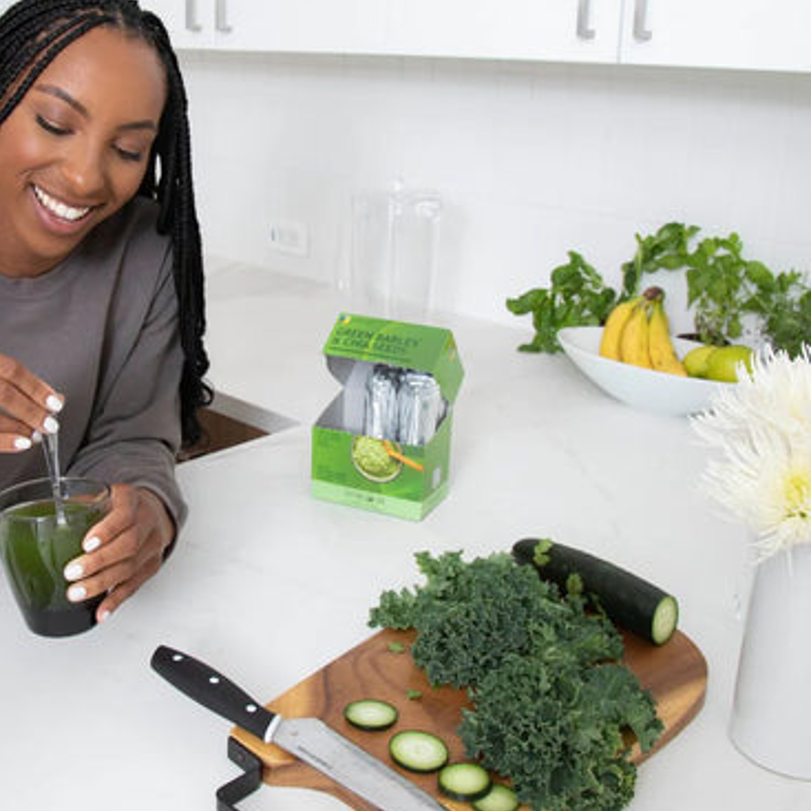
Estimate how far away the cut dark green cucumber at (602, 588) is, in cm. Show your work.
Edges: (513, 544), (677, 630)
True size ≈ 16.6 cm
Size in the image = √((677 - 513)² + (630 - 544)²) = 185 px
Focal length ≈ 1100 px
Distance from the camera = focal length × true size / size in the image = 1100 × 16.6 / 185 = 98.7 cm
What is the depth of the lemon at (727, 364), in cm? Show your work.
Edges: (708, 363), (751, 363)
True size ≈ 6.3 cm
Size in the image = 751 - 708 = 43 px
Distance from the camera = focal length × true size / size in the image = 1100 × 6.3 / 43 = 161.2 cm
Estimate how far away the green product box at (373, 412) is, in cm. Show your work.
Edges: (400, 321), (371, 512)
True size ≈ 22.4 cm
Size in the image = √((400 - 371)² + (512 - 321)²) = 193 px
Distance from the camera = focal length × true size / size in the image = 1100 × 22.4 / 193 = 127.7 cm
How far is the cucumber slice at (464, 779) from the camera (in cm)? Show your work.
Edges: (437, 781), (491, 781)
True size ≈ 3.9 cm
Size in the image = 491 - 437 = 54 px
Distance from the camera = focal length × true size / size in the image = 1100 × 3.9 / 54 = 79.4 cm
